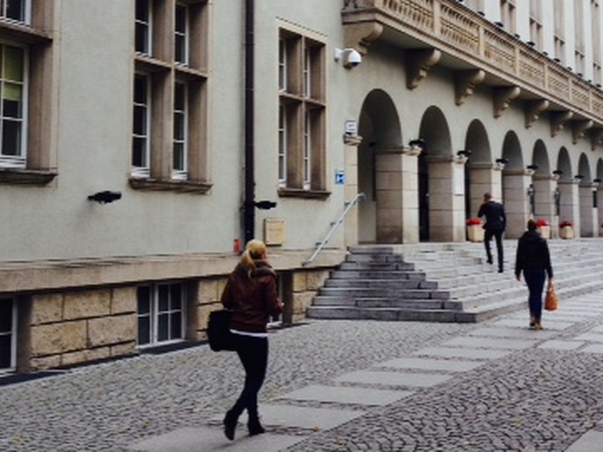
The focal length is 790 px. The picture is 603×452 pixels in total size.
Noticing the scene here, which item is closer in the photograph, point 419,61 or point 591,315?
point 591,315

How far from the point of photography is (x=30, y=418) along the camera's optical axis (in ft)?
24.5

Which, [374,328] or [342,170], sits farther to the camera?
[342,170]

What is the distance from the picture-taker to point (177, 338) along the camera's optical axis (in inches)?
501

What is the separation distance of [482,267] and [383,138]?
397cm

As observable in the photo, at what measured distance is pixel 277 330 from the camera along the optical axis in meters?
13.9

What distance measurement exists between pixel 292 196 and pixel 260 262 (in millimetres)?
8622

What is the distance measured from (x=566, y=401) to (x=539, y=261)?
19.3 feet

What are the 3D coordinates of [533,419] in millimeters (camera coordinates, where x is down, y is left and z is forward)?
(1735, -2072, 7020)

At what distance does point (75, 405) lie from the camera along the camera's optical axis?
8019 mm

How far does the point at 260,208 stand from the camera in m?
14.3

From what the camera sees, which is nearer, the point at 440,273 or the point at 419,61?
the point at 440,273

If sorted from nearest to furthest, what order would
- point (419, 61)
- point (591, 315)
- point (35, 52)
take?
point (35, 52), point (591, 315), point (419, 61)

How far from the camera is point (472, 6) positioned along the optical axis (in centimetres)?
2390

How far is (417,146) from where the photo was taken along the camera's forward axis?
19.7 m

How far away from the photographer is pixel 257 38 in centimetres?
1447

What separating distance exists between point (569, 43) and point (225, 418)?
29493 mm

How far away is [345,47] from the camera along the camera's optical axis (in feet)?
56.7

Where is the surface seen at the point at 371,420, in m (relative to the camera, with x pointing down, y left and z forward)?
(1.75, -0.63, 7.13)

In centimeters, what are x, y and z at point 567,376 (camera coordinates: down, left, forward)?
(176, -309, 912)

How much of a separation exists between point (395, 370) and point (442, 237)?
41.4 feet

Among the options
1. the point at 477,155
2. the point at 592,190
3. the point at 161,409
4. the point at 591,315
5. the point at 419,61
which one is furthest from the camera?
the point at 592,190

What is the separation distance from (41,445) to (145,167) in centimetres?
652
